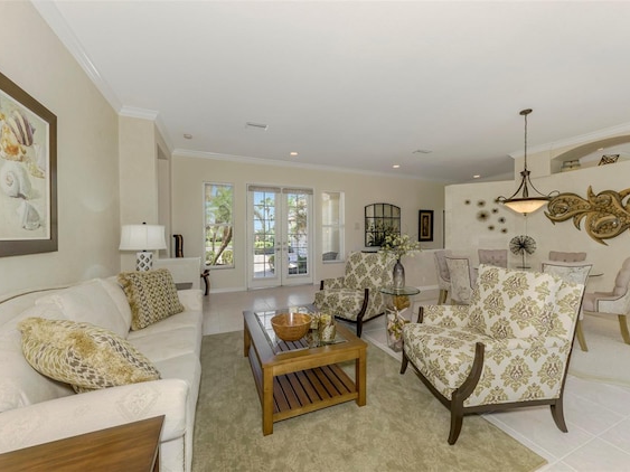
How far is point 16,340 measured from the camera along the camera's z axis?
1188 millimetres

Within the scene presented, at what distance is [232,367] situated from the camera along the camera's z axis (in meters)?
2.56

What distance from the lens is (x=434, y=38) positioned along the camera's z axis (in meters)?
2.06

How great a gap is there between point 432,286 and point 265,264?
3591 millimetres

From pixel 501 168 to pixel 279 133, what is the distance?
17.9ft

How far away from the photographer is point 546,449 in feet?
4.98

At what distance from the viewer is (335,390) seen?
199 cm

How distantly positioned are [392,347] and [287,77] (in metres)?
2.94

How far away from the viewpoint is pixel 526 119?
3519mm

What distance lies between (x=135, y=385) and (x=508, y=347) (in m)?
1.90

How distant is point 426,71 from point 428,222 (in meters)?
5.73

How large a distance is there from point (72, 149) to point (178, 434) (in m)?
2.40

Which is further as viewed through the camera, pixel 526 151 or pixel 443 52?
pixel 526 151

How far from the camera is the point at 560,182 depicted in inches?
181

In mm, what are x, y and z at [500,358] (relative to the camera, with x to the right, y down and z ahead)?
(1090, 716, 1545)

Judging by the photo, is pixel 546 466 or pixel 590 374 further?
pixel 590 374

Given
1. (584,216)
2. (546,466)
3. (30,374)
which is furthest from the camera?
(584,216)

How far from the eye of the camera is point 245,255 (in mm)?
5753

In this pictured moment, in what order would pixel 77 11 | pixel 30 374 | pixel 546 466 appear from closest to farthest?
pixel 30 374 → pixel 546 466 → pixel 77 11

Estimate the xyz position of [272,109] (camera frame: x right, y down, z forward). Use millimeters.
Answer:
(-506, -1556, 3376)

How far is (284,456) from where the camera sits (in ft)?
5.06

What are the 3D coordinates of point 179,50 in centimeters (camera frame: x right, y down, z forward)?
(-111, -153, 231)

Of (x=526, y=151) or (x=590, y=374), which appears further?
(x=526, y=151)
